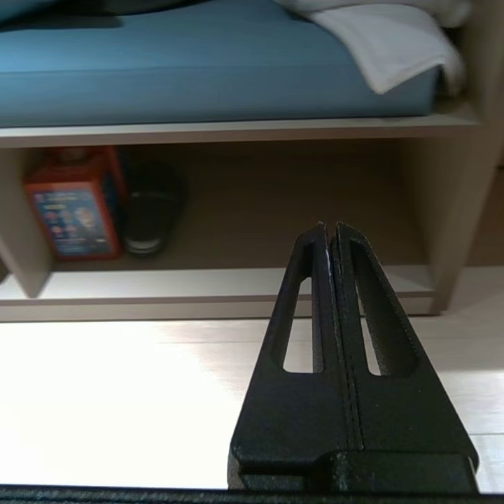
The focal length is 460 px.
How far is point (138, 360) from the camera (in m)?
0.872
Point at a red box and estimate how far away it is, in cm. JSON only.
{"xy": [72, 190], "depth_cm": 84.4}
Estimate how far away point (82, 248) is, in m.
0.931
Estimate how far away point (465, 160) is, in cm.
70.4
